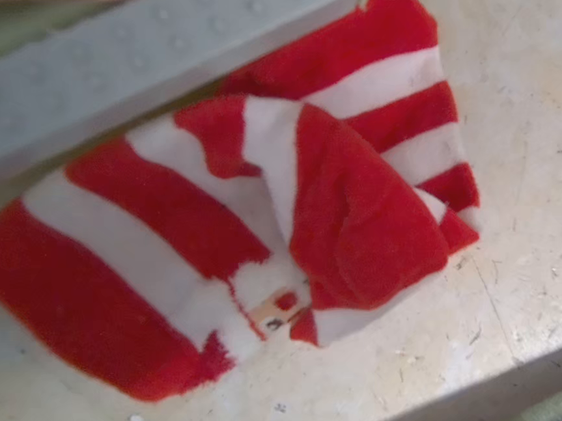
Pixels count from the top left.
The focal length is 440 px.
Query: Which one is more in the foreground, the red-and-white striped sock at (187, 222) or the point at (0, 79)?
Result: the point at (0, 79)
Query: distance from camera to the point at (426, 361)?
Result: about 15.3 cm
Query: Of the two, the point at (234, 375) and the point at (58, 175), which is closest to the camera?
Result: the point at (58, 175)
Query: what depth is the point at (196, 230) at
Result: about 13.9 cm
